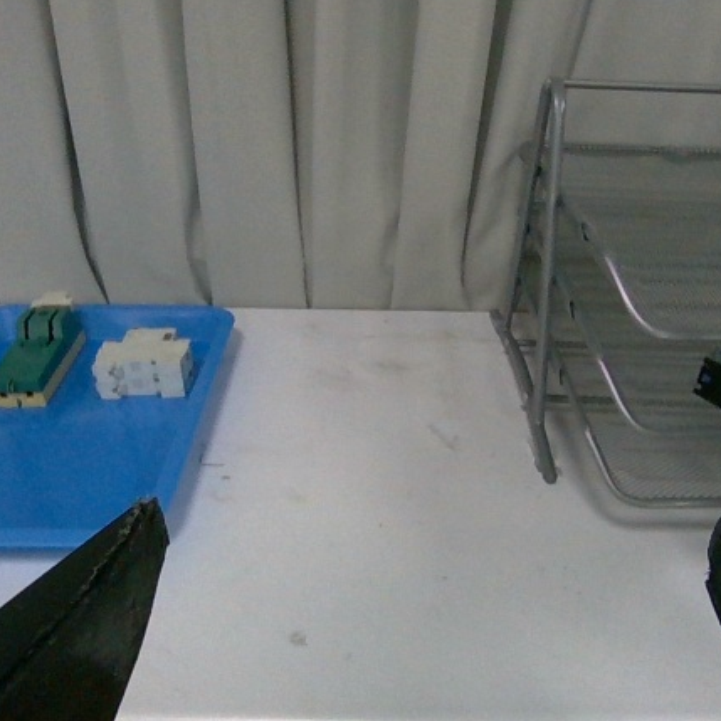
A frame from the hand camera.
Would moving the gripper 18 cm in its pointing direction leave it still before the silver rack at (634, 291)? Reply YES or NO.
YES

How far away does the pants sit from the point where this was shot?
I don't see any pants in this image.

